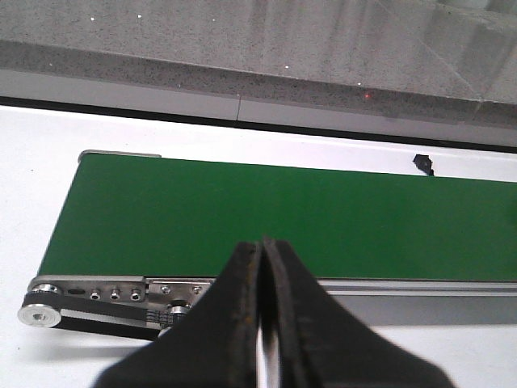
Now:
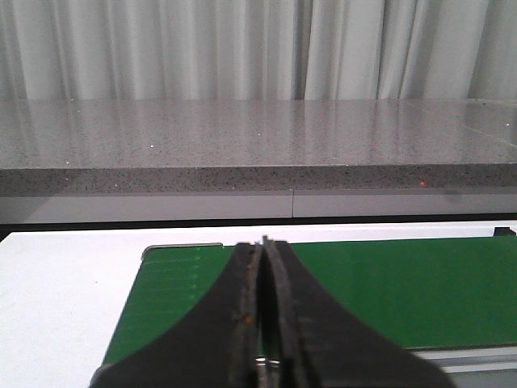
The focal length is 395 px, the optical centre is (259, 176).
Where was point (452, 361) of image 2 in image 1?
[340, 288]
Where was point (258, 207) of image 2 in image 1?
[203, 107]
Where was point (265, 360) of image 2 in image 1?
hidden
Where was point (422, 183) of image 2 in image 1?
[363, 105]
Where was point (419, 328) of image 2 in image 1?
[321, 259]
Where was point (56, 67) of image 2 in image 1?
out of view
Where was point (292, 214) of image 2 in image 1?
[237, 118]
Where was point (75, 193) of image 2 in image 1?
[4, 67]
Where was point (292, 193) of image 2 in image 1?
[239, 98]
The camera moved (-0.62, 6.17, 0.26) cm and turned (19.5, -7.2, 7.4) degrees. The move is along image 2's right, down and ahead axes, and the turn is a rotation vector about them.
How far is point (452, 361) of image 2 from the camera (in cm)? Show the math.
Same point in image 1: (340, 288)
Lens distortion: small
With the camera's turn undone = (340, 288) rotated by (-19.5, 7.2, -7.4) degrees = (440, 446)
Parallax in y = 446 - 361 = 85 px
Pixels from centre = 446 - 176 = 270 px
Depth = (focal length * move down - pixels from centre * move ahead) / parallax = (395 * 6.17 - 270 * 0.26) / 85 = (2437.15 - 70.2) / 85 = 2366.95 / 85 = 27.8 cm
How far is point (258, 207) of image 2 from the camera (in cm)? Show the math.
Same point in image 1: (203, 107)
Lens distortion: small
With the camera's turn undone = (203, 107) rotated by (-19.5, 7.2, -7.4) degrees = (254, 247)
Parallax in y = 247 - 207 = 40 px
Pixels from centre = 247 - 176 = 71 px
Depth = (focal length * move down - pixels from centre * move ahead) / parallax = (395 * 6.17 - 71 * 0.26) / 40 = (2437.15 - 18.46) / 40 = 2418.69 / 40 = 60.5 cm
